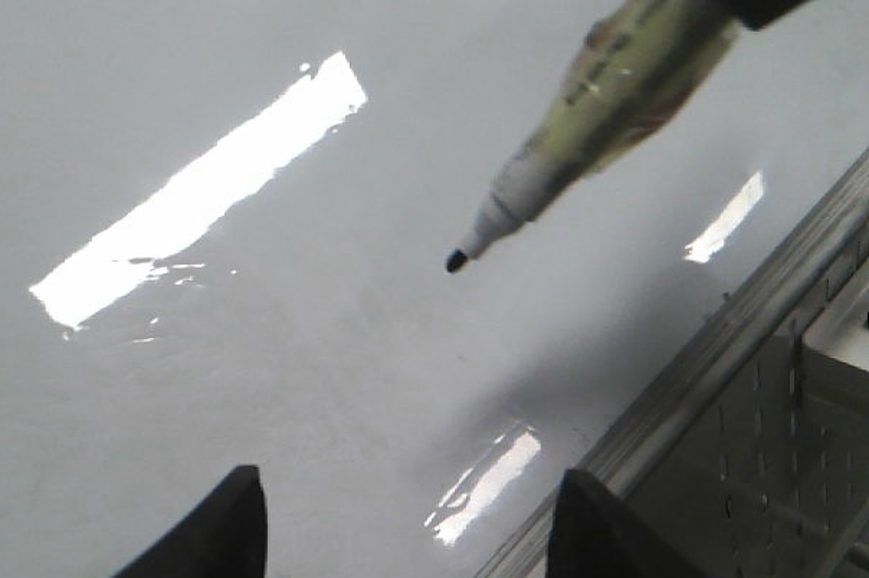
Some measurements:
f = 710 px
Query: I want to know the distance between the gripper fingertips and the marker. In millimetres, please.
Result: 101 mm
Query: Robot self-check: advance 250 mm in gripper direction; still short of the board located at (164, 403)?
Result: no
Query: The board on the left side of the tool?
Result: yes
